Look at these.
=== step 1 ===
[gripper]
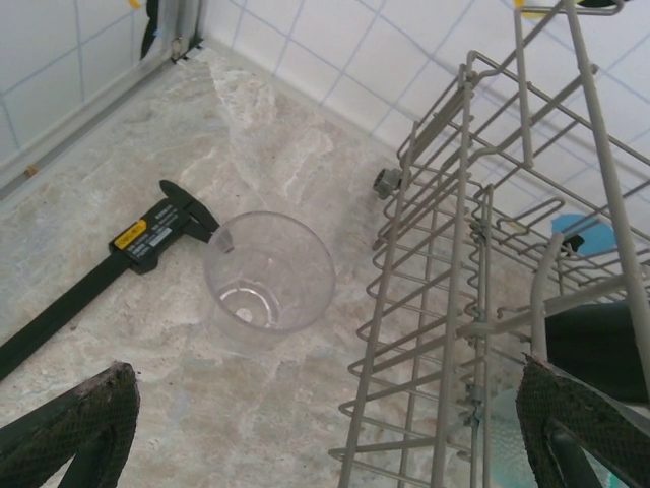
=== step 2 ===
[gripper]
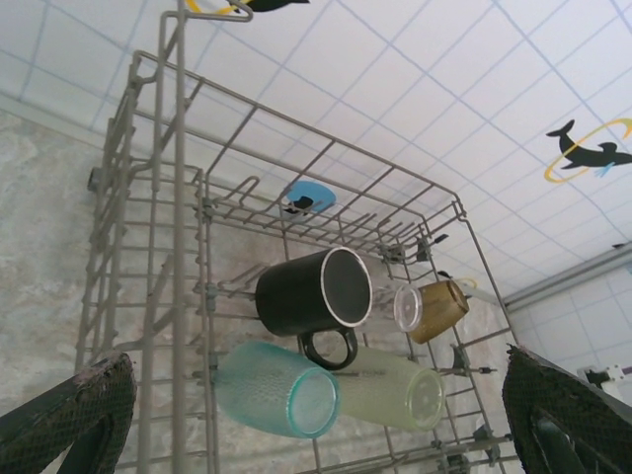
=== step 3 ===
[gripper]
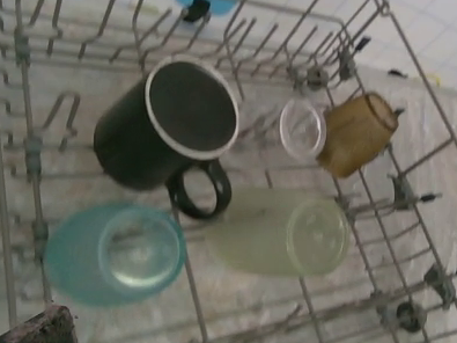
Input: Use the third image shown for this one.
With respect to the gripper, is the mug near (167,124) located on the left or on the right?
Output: left
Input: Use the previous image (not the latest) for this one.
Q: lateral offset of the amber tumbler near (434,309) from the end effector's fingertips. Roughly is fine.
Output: 154 mm right
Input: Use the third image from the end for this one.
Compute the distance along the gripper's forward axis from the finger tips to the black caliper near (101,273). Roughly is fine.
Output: ~170 mm
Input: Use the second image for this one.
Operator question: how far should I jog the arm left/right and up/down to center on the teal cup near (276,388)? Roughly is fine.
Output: 31 mm left / 168 mm down
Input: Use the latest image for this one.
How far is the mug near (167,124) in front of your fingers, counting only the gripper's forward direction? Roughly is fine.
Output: ~227 mm
